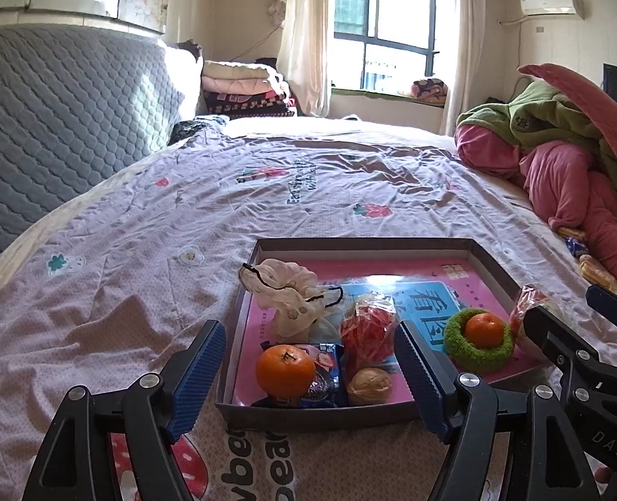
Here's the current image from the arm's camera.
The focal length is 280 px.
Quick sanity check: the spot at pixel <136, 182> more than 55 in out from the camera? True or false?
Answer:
false
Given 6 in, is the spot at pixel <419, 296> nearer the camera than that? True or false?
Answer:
false
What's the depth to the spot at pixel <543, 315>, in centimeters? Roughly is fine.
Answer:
11 cm
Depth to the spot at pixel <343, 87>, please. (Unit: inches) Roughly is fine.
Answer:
110 in
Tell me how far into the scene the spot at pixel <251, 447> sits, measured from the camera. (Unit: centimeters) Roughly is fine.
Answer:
15 cm
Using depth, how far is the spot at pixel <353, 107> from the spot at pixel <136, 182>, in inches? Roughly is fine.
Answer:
99 in
